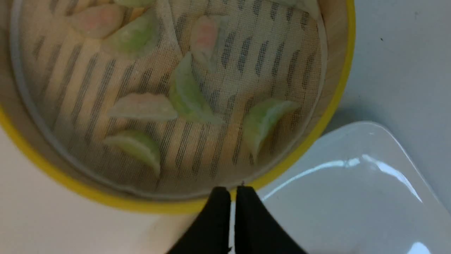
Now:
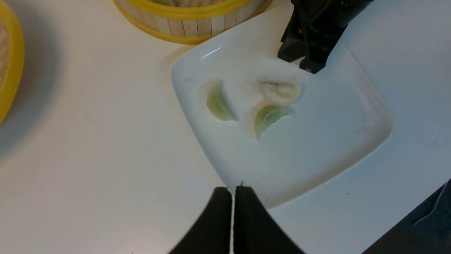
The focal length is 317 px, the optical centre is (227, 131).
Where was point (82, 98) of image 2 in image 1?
out of view
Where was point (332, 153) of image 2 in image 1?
out of view
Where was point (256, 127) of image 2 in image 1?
out of view
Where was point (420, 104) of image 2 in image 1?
out of view
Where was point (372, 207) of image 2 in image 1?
out of view
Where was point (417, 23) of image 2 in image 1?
out of view
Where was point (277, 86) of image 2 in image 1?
out of view
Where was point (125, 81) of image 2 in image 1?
out of view
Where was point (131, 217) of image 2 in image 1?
out of view
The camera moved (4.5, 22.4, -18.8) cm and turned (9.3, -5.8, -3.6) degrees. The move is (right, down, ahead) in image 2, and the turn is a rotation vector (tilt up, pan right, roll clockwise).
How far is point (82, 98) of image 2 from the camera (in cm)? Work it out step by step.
Match in image 1: out of view, so can't triangulate
Estimated depth: about 42.3 cm
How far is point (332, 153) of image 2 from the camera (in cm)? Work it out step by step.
Match in image 1: out of view, so can't triangulate
Estimated depth: about 41.5 cm
